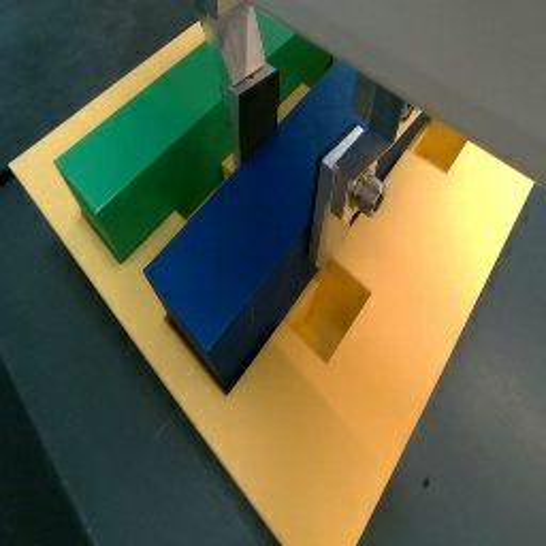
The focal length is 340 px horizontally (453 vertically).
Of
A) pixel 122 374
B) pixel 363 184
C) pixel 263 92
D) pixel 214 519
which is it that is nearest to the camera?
pixel 363 184

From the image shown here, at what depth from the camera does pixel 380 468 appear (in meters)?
0.115

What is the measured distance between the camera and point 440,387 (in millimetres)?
179

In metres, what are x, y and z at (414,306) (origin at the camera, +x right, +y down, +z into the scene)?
(0.063, 0.010, 0.141)

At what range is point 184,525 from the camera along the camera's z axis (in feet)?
0.521

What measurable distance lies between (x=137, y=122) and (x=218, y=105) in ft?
0.129

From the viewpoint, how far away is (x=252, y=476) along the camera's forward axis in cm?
11.7

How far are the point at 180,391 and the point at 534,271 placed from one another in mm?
216

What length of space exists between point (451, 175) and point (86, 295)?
0.223 metres

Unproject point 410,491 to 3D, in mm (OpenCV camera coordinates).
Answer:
(69, 78, 159)

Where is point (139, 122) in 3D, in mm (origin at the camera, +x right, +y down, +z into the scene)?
(-61, -55, 159)

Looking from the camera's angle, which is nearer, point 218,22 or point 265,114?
point 218,22

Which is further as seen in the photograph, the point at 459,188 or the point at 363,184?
the point at 459,188

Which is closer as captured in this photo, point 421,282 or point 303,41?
point 421,282

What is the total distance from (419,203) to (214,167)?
0.348 feet

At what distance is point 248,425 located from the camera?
12.4 centimetres

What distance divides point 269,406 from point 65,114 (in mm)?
271

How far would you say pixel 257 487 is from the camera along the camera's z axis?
0.115 m

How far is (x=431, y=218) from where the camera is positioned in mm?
160

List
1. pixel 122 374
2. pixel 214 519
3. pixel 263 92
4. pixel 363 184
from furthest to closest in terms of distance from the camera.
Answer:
pixel 122 374 > pixel 214 519 > pixel 263 92 > pixel 363 184

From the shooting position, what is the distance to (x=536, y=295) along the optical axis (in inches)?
7.81

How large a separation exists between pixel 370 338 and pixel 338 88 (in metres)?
0.089

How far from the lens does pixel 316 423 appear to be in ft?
0.404
